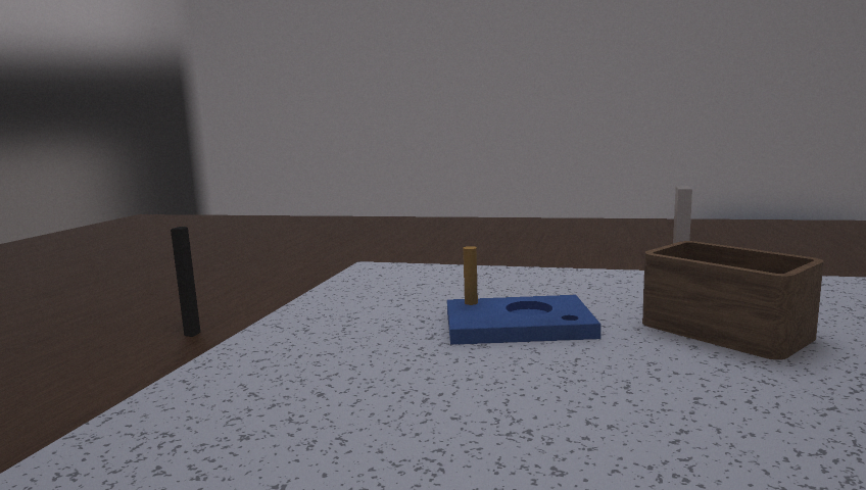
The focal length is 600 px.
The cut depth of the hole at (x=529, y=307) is 7mm.
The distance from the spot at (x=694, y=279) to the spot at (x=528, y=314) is 129mm.
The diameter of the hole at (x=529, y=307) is 38mm.
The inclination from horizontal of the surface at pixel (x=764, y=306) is 90 deg.
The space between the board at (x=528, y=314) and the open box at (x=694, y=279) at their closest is 41mm.
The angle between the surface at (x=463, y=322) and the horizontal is 0 deg.
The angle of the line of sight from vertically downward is 78 deg.
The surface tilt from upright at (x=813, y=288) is 0 deg.
